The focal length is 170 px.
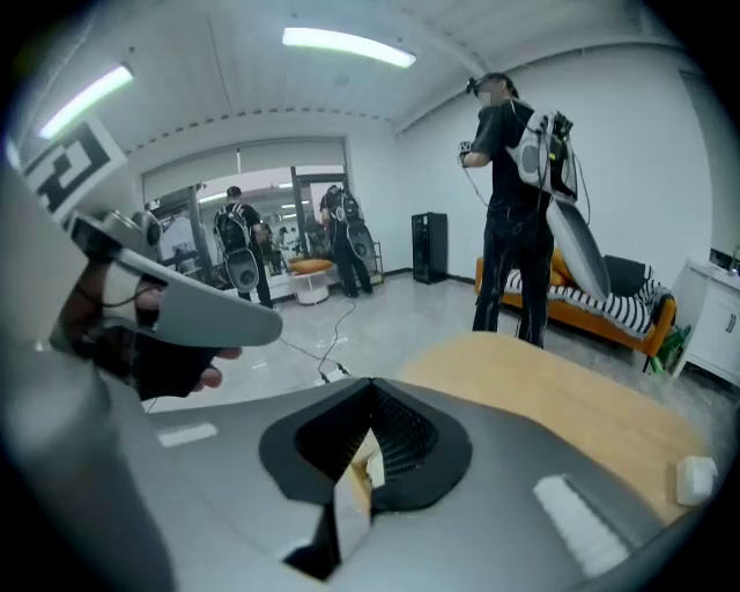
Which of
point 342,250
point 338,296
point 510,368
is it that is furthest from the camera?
point 338,296

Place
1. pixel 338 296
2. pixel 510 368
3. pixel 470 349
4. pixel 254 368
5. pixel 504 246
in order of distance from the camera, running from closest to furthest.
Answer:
pixel 510 368 → pixel 470 349 → pixel 504 246 → pixel 254 368 → pixel 338 296

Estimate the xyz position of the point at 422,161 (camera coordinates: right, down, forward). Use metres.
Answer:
(0.801, -2.153, 2.357)

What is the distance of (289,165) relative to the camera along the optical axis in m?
2.25

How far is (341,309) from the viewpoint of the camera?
2.05 m

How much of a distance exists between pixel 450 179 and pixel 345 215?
1.58m

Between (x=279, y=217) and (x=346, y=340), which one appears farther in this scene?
(x=279, y=217)

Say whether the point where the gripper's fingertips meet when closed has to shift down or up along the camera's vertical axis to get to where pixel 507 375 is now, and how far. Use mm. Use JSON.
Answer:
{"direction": "down", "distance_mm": 162}

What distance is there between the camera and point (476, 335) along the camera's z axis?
0.56 m

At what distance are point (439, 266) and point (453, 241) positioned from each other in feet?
1.42

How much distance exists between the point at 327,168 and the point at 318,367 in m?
2.98

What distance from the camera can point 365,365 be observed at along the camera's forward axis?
1.12 meters

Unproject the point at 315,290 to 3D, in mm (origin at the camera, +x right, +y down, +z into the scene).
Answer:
(-774, -60, 2289)

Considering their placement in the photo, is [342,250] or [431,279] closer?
[342,250]

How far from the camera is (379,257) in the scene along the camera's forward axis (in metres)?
2.73

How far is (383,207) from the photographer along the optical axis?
285.0 centimetres

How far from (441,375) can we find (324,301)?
2.12 m

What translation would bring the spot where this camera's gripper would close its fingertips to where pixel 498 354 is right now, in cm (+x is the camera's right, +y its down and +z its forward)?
(39.5, 12.9, 35.0)

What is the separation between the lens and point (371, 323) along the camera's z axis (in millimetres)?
1673

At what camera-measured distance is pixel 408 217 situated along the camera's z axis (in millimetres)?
3080

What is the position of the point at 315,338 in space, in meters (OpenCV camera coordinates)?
(-0.520, 0.389, 1.517)

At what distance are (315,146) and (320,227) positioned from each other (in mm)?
1384

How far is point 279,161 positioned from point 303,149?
43.4cm

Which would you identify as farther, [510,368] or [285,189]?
[285,189]

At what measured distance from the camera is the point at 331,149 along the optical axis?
2.40 m

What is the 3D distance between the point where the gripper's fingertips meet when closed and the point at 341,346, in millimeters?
1335

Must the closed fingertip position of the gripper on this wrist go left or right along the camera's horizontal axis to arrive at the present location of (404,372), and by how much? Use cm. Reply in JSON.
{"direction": "right", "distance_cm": 9.5}
